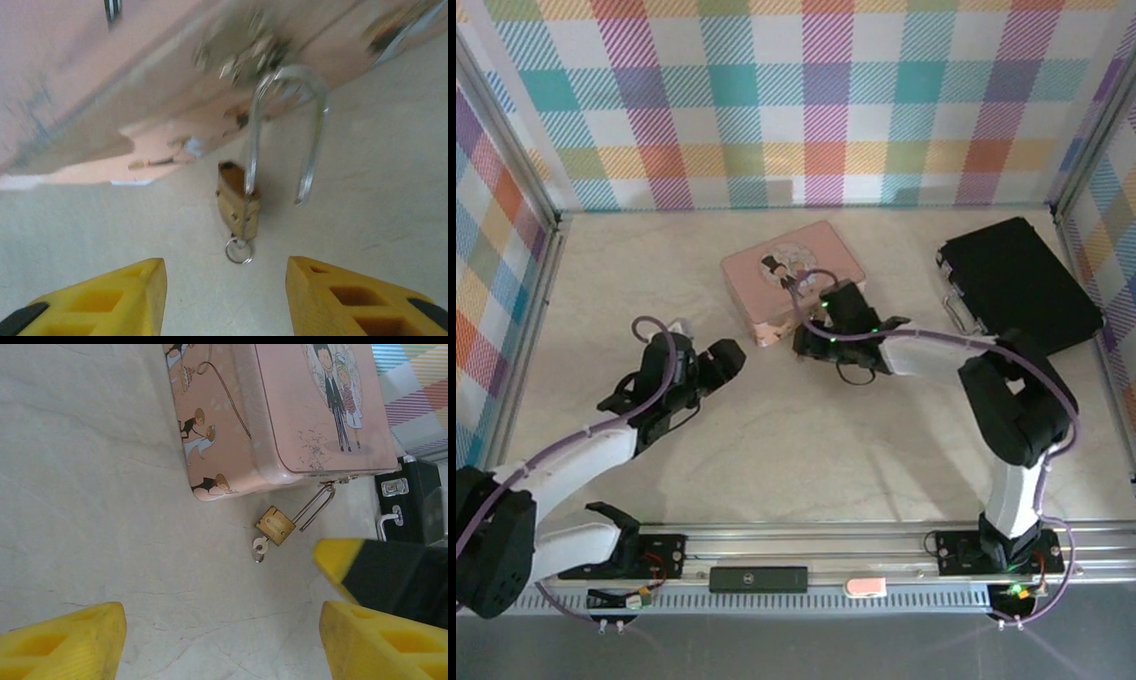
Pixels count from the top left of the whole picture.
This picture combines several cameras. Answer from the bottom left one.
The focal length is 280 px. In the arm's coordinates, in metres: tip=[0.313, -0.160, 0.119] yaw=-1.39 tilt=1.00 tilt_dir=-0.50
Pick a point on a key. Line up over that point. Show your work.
Key: at (259, 548)
Spot straight below the gripper: (104, 604)
Gap right in the picture: about 0.140 m
Gap up in the picture: about 0.044 m
Picture right, in the arm's axes = (cos(yaw), sin(yaw)) = (cos(-1.39), sin(-1.39)) = (0.180, -0.984)
Picture up, in the arm's axes = (-sin(yaw), cos(yaw)) = (0.984, 0.180)
Move = gap right * picture right + gap up * picture up = 0.140 * (0.180, -0.984) + 0.044 * (0.984, 0.180) = (0.068, -0.130) m
New position = tip + move = (0.313, -0.160) + (0.068, -0.130) = (0.381, -0.290) m
Distance to move = sqrt(0.068^2 + (-0.130)^2) = 0.147 m
Lined up before the move (within 0.02 m)? 0.147 >= 0.02, so no
